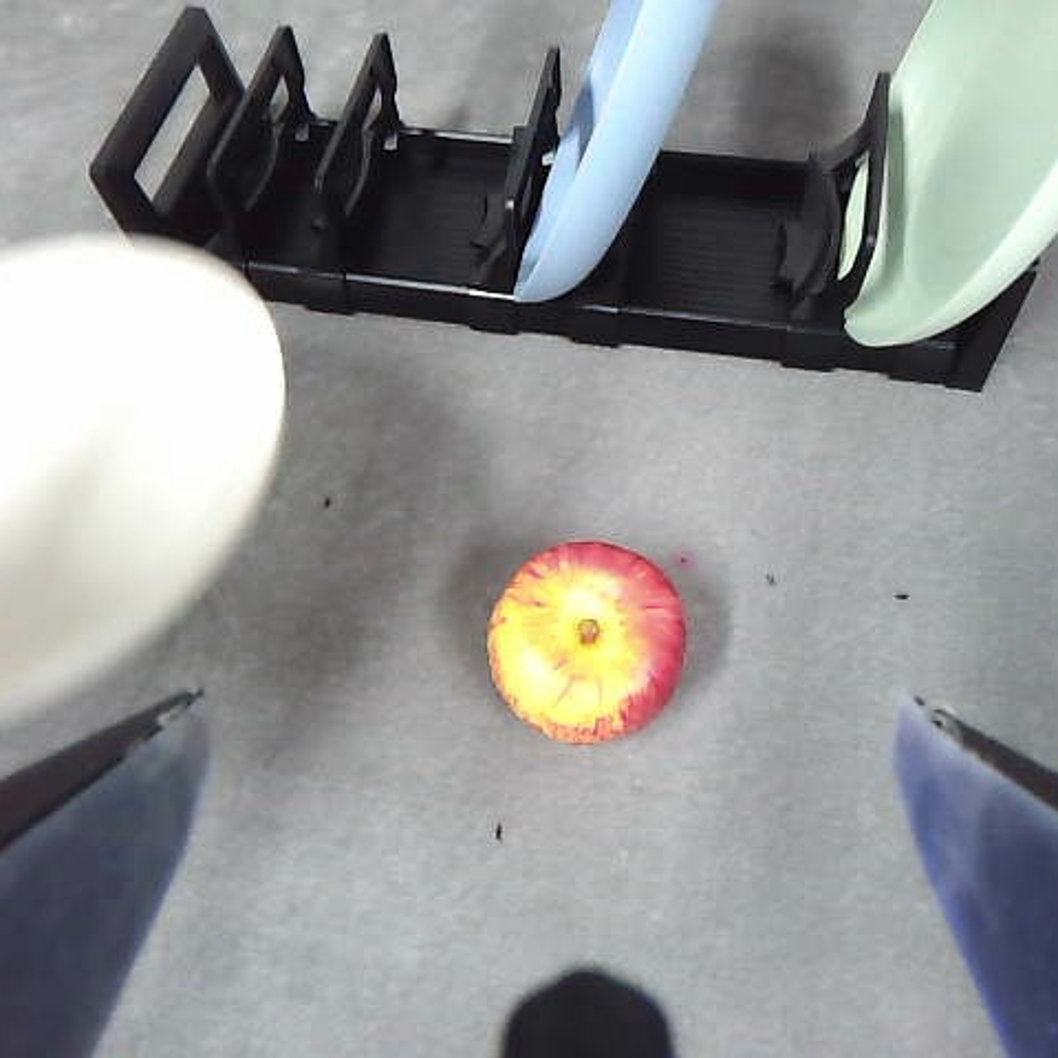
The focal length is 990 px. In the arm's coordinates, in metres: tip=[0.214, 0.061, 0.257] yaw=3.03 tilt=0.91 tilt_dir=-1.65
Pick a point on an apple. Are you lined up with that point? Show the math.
Apple: pixel (589, 640)
Spot straight below the gripper: (599, 970)
Offset right in the image ≈ -0.002 m
Offset up in the image ≈ 0.095 m
Image right, in the arm's axes = (cos(yaw), sin(yaw)) = (cos(3.03), sin(3.03)) = (-0.994, 0.111)
Image up, in the arm's axes = (-sin(yaw), cos(yaw)) = (-0.111, -0.994)
Move = offset right × image right + offset up × image up = -0.002 × (-0.994, 0.111) + 0.095 × (-0.111, -0.994) = (-0.009, -0.095) m
Target = tip + move = (0.214, 0.061) + (-0.009, -0.095) = (0.205, -0.034) m
Distance to move = √((-0.009)² + (-0.095)²) = 0.095 m
Lined up (within 0.02 m)? 0.095 ≥ 0.02, so no
